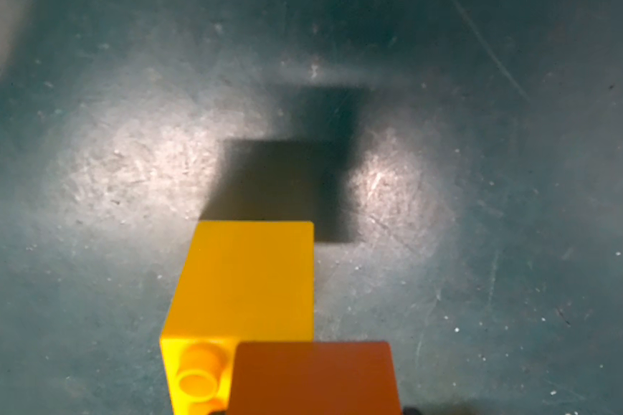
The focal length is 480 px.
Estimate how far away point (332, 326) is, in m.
0.150
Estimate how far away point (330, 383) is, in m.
0.089
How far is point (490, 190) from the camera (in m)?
0.126
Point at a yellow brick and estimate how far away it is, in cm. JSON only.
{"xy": [244, 292], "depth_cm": 11.0}
